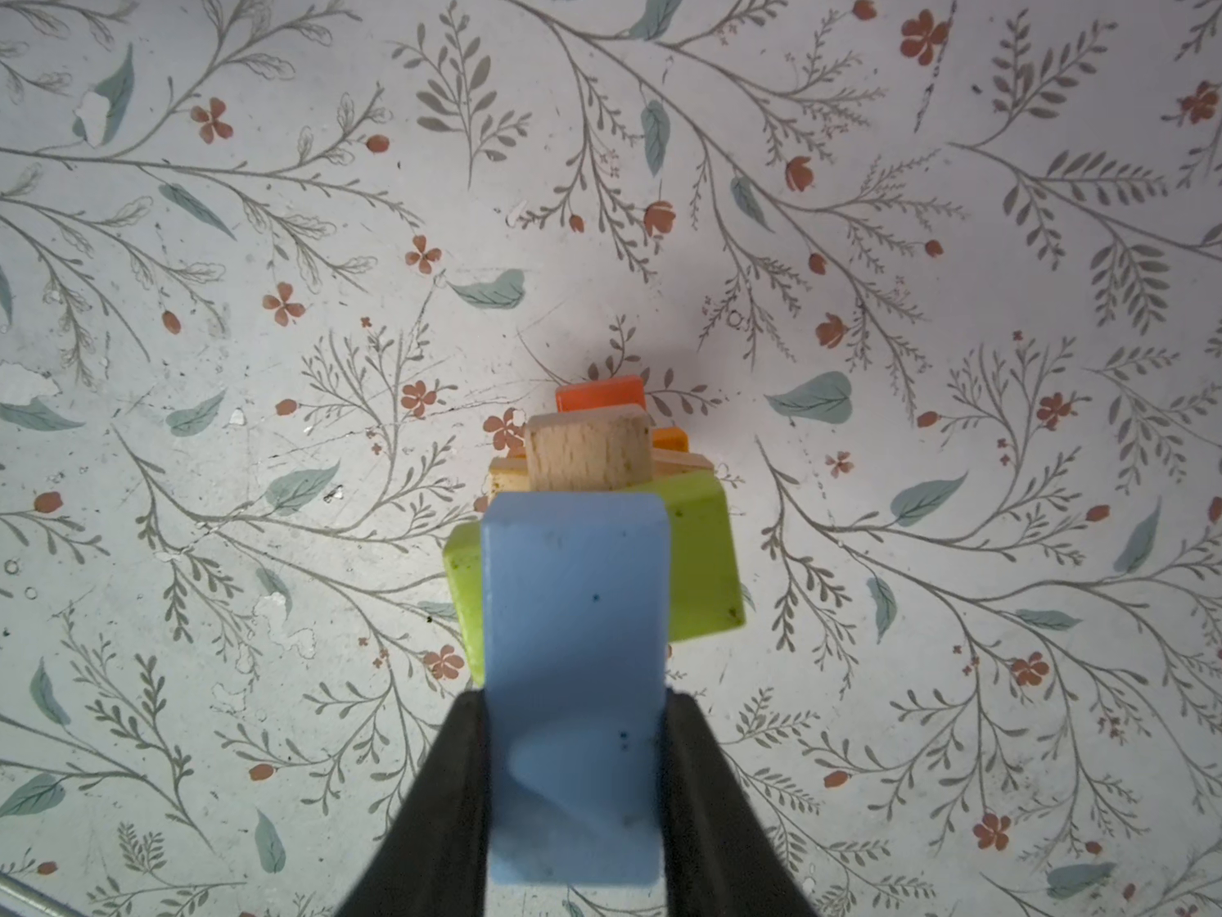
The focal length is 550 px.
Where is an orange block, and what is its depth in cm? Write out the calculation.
Pixel: (618, 386)
Endpoints: (555, 396), (644, 391)
Apparent size = √((644 − 555)² + (396 − 391)²) = 89 px
True size ≈ 2.9 cm
Distance from the camera = focal length × true size ÷ apparent size = 550 × 2.9 ÷ 89 = 17.9 cm
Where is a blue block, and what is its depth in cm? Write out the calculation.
Pixel: (574, 550)
Endpoints: (485, 688), (665, 688)
Apparent size = 665 − 485 = 180 px
True size ≈ 2.8 cm
Distance from the camera = focal length × true size ÷ apparent size = 550 × 2.8 ÷ 180 = 8.6 cm
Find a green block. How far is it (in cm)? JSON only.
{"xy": [705, 584], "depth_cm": 11.5}
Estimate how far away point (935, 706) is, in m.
0.239
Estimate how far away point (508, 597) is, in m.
0.085
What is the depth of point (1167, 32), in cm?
19.8
